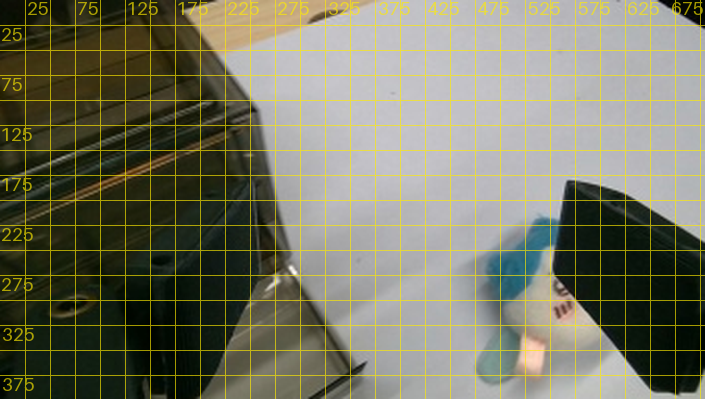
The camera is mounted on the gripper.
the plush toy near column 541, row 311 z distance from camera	18.0 centimetres
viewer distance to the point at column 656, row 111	29.0 centimetres
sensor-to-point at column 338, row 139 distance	27.0 centimetres
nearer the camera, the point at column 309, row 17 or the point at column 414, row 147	the point at column 414, row 147
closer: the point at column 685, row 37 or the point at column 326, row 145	the point at column 326, row 145
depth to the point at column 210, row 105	14.1 centimetres
